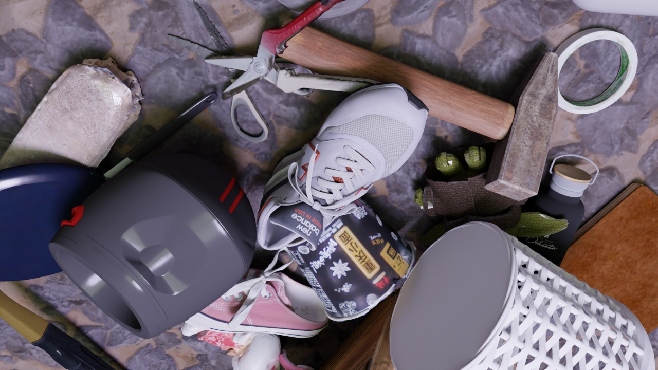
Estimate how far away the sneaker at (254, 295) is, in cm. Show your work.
Edges: (185, 321), (328, 321)
Actual size parallel to the image plane ~ 18.6 cm
Apparent size = 328 - 185 = 143 px
Focal length ~ 470 px
Distance = focal length * actual size / apparent size = 470 * 18.6 / 143 = 61.1 cm
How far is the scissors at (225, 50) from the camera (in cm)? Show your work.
Edges: (193, 2), (311, 91)
Actual size parallel to the image plane ~ 16.4 cm
Apparent size = sqrt((311 - 193)**2 + (91 - 2)**2) = 148 px
Distance = focal length * actual size / apparent size = 470 * 16.4 / 148 = 52.1 cm
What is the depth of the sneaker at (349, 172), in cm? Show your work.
Edges: (259, 244), (413, 94)
Actual size parallel to the image plane ~ 21.8 cm
Apparent size = sqrt((413 - 259)**2 + (244 - 94)**2) = 215 px
Distance = focal length * actual size / apparent size = 470 * 21.8 / 215 = 47.7 cm
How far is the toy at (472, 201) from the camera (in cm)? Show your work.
Edges: (418, 237), (568, 223)
Actual size parallel to the image plane ~ 17.9 cm
Apparent size = sqrt((568 - 418)**2 + (237 - 223)**2) = 151 px
Distance = focal length * actual size / apparent size = 470 * 17.9 / 151 = 55.7 cm
